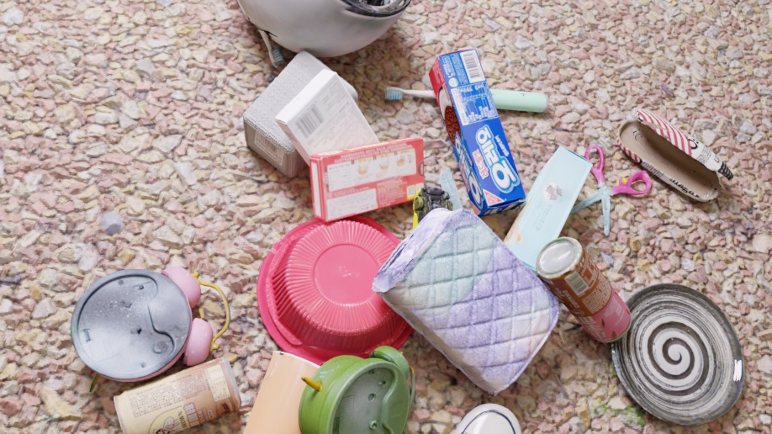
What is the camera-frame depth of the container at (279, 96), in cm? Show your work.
Opposite edges: (306, 51), (279, 171)
Actual span across the line of sight ≈ 14.8 cm
Apparent span = √((306 - 279)² + (171 - 51)²) = 123 px
Focal length ≈ 770 px
Depth = focal length × actual span / apparent span = 770 × 14.8 / 123 = 92.7 cm
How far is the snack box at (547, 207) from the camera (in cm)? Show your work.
Opposite edges: (574, 151), (520, 260)
Actual span across the line of sight ≈ 15.0 cm
Apparent span = √((574 - 520)² + (260 - 151)²) = 122 px
Depth = focal length × actual span / apparent span = 770 × 15.0 / 122 = 94.7 cm
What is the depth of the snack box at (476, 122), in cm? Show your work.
Opposite edges: (448, 53), (502, 211)
Actual span across the line of sight ≈ 21.1 cm
Apparent span = √((502 - 448)² + (211 - 53)²) = 167 px
Depth = focal length × actual span / apparent span = 770 × 21.1 / 167 = 97.3 cm
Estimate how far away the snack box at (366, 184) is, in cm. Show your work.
Opposite edges: (311, 191), (423, 170)
Actual span across the line of sight ≈ 13.3 cm
Apparent span = √((423 - 311)² + (191 - 170)²) = 114 px
Depth = focal length × actual span / apparent span = 770 × 13.3 / 114 = 89.8 cm
